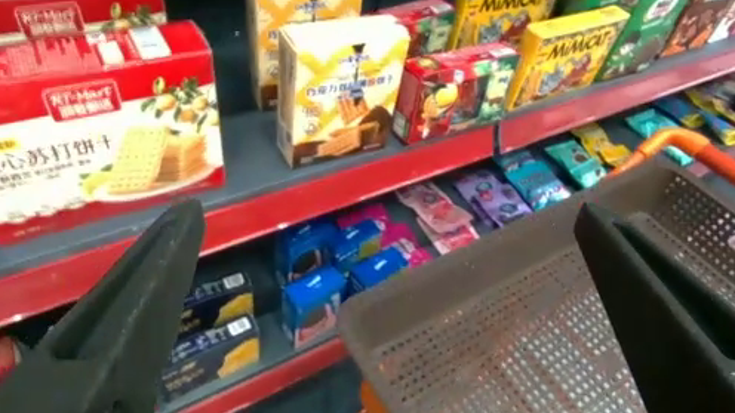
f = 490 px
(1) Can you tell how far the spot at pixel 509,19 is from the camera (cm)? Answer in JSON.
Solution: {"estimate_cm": 73}
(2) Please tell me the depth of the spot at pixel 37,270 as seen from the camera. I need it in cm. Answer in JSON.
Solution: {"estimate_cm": 40}
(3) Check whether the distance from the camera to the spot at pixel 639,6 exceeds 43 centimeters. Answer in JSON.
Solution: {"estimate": true}
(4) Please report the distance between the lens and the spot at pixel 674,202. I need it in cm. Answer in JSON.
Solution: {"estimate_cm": 70}
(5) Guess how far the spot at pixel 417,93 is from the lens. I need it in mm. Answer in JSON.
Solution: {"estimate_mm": 530}
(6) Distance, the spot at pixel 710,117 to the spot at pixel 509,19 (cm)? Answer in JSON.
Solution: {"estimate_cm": 110}
